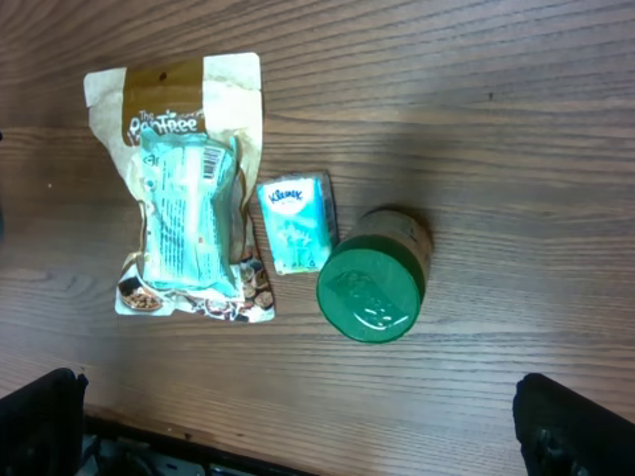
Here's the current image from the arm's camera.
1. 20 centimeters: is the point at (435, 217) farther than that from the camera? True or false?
true
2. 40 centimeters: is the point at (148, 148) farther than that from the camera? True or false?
false
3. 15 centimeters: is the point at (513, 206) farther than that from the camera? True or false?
true
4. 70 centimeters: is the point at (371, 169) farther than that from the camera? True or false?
false
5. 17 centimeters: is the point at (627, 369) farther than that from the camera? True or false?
true
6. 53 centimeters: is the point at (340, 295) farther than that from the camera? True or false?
false
